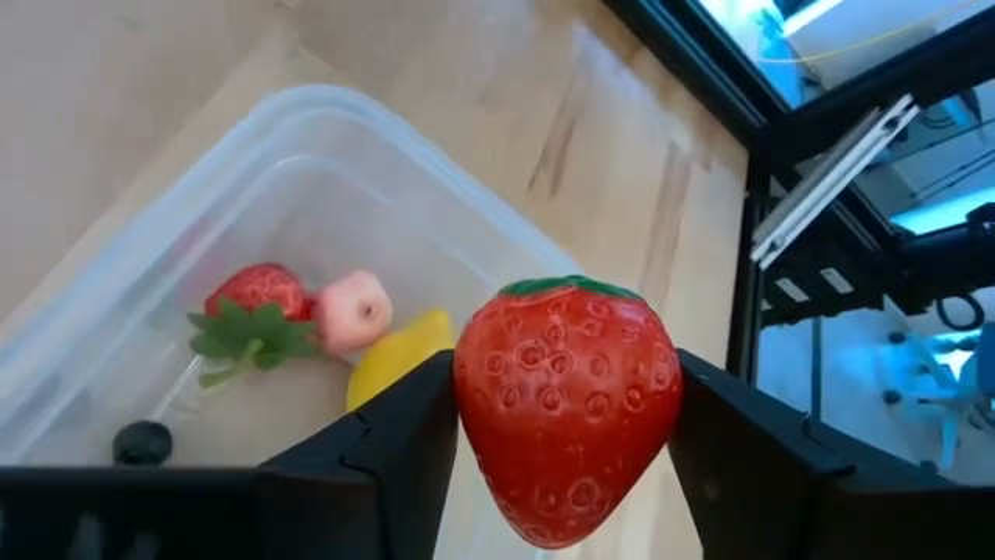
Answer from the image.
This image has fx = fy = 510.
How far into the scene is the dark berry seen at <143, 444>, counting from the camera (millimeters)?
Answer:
About 145 mm from the camera.
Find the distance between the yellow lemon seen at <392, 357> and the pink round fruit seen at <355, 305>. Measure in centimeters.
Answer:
About 2 cm, straight-line.
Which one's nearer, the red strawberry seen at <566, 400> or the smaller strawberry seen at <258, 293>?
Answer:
That's the red strawberry.
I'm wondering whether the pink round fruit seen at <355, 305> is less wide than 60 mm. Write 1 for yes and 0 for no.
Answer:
1
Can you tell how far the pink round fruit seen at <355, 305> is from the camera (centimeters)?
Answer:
About 18 cm from the camera.
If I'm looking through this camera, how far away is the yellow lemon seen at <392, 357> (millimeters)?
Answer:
About 176 mm from the camera.
